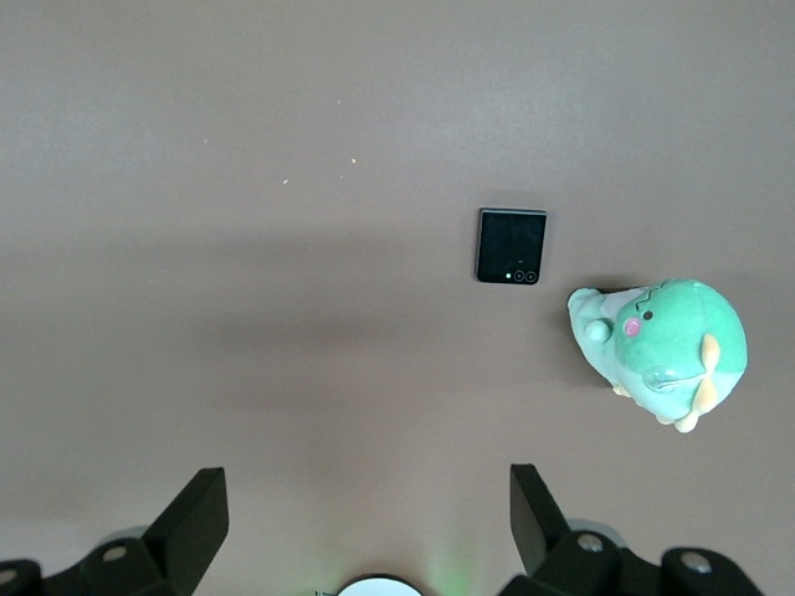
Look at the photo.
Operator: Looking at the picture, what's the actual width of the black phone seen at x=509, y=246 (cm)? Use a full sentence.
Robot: The estimated width of the black phone seen at x=509, y=246 is 7.2cm.
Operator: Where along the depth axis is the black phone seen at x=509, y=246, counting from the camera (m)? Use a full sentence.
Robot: The black phone seen at x=509, y=246 is at a depth of 0.537m.
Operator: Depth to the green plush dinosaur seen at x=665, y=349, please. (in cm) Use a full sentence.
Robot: Relative to the camera, the green plush dinosaur seen at x=665, y=349 sits at a depth of 39.5cm.
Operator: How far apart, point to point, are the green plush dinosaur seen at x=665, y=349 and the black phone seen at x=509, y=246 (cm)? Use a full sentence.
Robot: The green plush dinosaur seen at x=665, y=349 and the black phone seen at x=509, y=246 sit about 19.9cm from each other.
